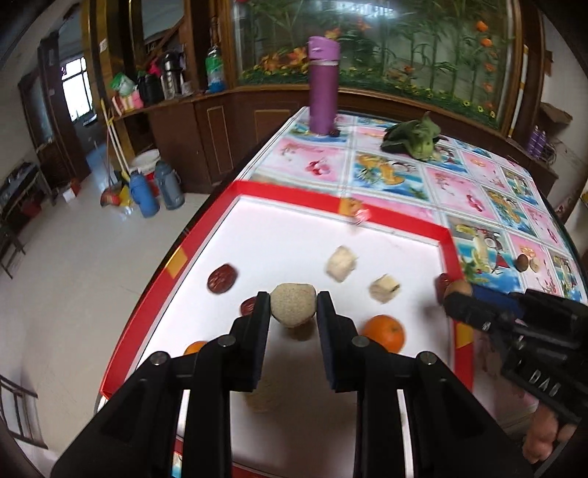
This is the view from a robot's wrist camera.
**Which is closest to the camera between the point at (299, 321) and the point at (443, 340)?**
point at (299, 321)

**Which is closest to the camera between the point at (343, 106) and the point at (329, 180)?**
point at (329, 180)

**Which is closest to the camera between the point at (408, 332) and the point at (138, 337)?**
point at (138, 337)

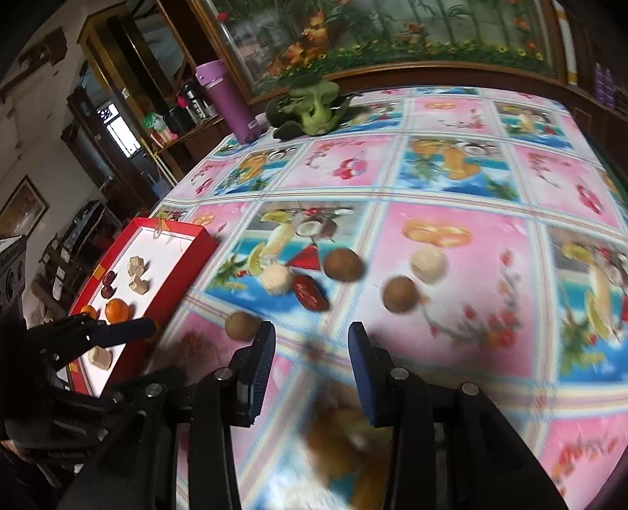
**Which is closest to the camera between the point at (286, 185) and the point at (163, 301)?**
point at (163, 301)

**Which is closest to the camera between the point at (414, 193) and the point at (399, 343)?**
point at (399, 343)

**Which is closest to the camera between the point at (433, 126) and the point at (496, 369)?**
point at (496, 369)

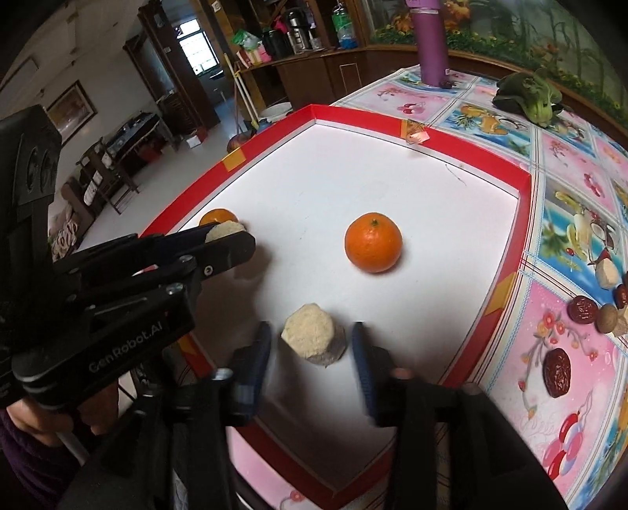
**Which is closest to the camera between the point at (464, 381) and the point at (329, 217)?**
point at (464, 381)

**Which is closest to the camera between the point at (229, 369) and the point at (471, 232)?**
point at (229, 369)

